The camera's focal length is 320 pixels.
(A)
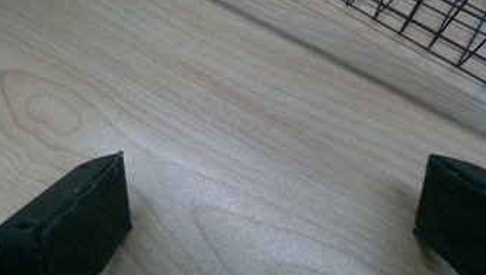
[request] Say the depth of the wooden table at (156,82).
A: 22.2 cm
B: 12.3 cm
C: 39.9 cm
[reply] B
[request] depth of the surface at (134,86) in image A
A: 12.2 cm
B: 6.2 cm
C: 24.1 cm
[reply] A
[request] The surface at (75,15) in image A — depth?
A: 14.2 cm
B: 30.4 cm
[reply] A
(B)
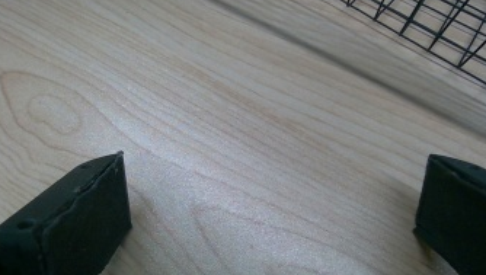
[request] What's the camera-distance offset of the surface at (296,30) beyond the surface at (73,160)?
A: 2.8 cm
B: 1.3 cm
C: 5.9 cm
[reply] A
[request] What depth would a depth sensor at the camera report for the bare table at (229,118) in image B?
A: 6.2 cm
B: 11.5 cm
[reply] B
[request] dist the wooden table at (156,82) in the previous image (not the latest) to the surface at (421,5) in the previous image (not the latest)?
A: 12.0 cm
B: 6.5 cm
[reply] A
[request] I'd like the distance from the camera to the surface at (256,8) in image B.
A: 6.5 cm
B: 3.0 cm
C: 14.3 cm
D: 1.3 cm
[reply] C
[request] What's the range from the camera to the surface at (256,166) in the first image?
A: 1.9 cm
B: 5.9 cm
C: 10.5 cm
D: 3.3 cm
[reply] C
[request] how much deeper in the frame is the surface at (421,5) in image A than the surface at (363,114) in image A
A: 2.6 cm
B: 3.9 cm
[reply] A
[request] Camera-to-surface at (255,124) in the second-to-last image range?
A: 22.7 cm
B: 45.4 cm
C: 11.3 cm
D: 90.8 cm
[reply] C
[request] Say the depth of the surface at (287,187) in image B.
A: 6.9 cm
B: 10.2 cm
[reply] B
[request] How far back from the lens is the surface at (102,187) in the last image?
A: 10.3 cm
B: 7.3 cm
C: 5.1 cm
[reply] B
